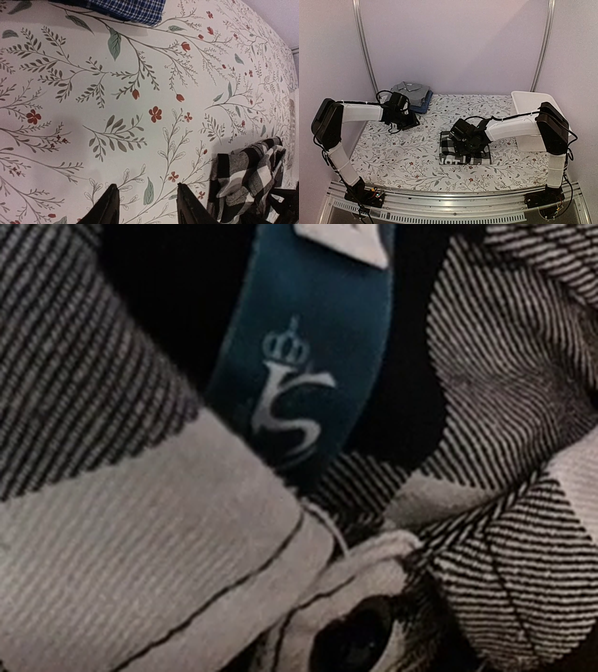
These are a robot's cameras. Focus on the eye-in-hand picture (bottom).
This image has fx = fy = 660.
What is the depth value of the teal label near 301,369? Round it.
Somewhere near 3 in.
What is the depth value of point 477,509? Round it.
Somewhere near 3 in.
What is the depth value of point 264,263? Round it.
Somewhere near 3 in.
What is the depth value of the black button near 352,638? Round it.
Somewhere near 3 in.
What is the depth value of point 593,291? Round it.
Somewhere near 3 in.
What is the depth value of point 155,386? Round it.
Somewhere near 2 in.
